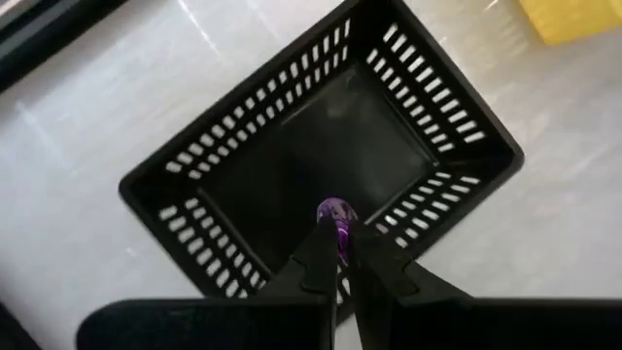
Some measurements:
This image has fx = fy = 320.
Looking at the point at (29, 216) and the point at (463, 187), the camera sits closer to the point at (463, 187).
In this image, the depth of the point at (555, 289) is roughly 20.4 cm.
The z-distance from the camera to the basket at pixel (321, 146) is 19.3 cm.
Going straight from the point at (29, 216) to the basket at pixel (321, 146) covers 18.0 cm.
From where the picture was taken, the point at (103, 182) is about 19.0 cm away.
Along the camera's viewing axis, the point at (62, 314) is 18.7 cm out.
